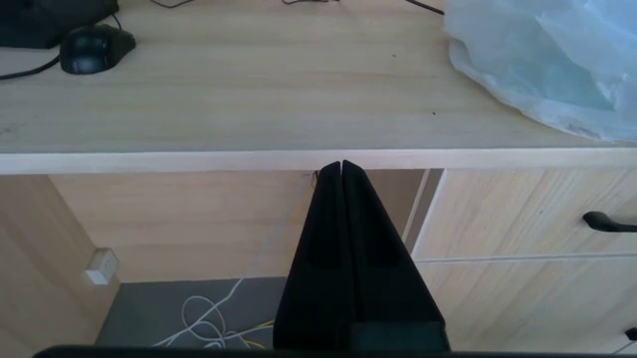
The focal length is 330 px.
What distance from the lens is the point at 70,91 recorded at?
1.045ft

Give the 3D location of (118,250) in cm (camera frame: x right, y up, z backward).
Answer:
(-69.3, -21.9, -108.7)

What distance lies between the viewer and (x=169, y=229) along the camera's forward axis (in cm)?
104.2

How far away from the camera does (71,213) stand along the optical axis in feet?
3.079

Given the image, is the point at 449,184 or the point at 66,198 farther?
the point at 66,198

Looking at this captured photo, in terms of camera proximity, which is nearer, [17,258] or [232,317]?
[17,258]

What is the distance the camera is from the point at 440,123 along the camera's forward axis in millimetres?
292

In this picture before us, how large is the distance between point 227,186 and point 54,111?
0.650 metres

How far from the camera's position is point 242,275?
126.7cm

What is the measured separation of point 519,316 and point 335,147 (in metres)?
0.452

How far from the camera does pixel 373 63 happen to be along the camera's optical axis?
365mm

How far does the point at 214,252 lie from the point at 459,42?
1027 mm

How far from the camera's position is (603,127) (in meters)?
0.285

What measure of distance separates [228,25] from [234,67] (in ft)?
0.321

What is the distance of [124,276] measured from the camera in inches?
46.93

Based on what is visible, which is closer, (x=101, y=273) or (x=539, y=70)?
(x=539, y=70)

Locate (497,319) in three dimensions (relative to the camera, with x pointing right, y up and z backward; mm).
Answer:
(281, -214, -512)
